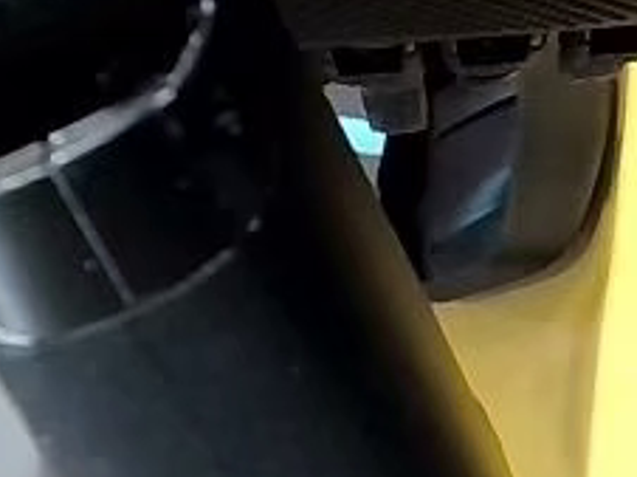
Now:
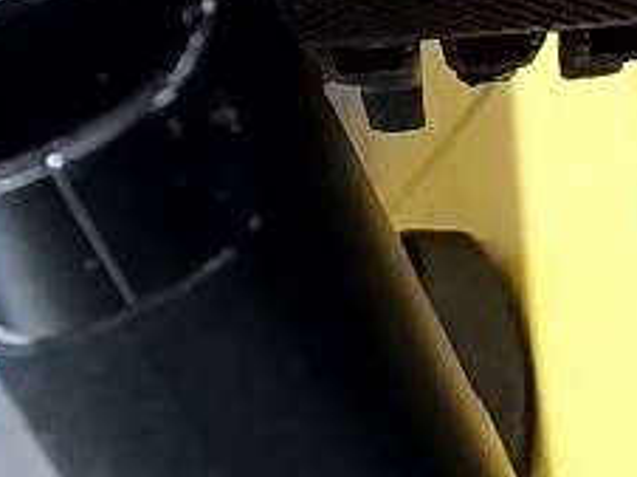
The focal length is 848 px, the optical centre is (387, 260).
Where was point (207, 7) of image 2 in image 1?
on the gripper
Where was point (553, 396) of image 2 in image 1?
out of view
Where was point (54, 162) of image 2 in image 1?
on the gripper
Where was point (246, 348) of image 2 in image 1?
on the gripper
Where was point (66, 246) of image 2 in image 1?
on the gripper
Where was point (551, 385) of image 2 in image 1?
out of view
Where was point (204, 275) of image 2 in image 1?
on the gripper
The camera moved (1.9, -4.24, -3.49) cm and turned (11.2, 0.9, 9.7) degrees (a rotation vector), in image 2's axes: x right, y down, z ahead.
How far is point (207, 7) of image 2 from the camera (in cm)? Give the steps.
Same point in image 1: it moves with the camera, so can't triangulate
Estimated depth ≈ 5.6 cm
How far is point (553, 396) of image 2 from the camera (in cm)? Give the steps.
Same point in image 1: out of view, so can't triangulate
Estimated depth ≈ 34.6 cm
